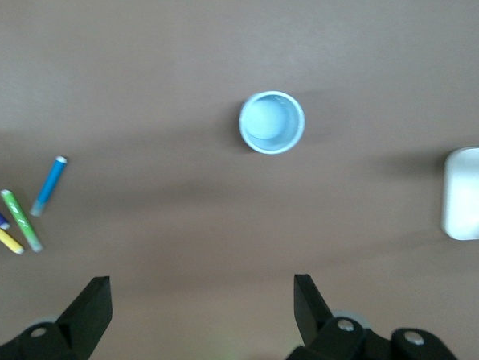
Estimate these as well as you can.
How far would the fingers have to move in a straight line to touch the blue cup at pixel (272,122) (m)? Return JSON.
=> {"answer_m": 0.399}
